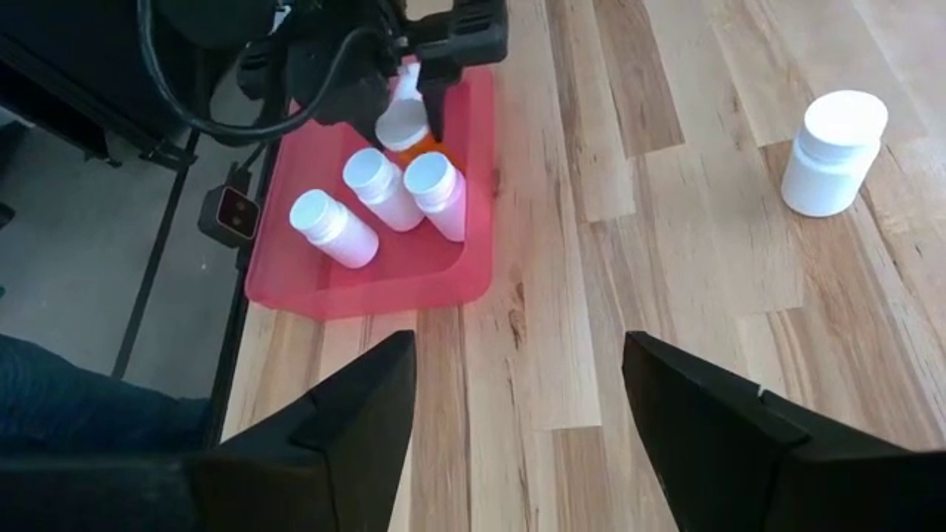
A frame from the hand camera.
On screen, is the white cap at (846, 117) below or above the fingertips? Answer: In the photo, the white cap at (846, 117) is above the fingertips.
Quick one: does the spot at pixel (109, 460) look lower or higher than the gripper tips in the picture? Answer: The spot at pixel (109, 460) is lower in the picture.
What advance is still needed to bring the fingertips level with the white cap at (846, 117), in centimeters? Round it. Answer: Still 16 cm.
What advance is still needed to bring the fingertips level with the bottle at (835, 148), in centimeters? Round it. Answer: Still 16 cm.
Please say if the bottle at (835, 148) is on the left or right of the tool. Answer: Easy: right.
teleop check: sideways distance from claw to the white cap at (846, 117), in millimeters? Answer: 177 mm right to line up with the white cap at (846, 117).
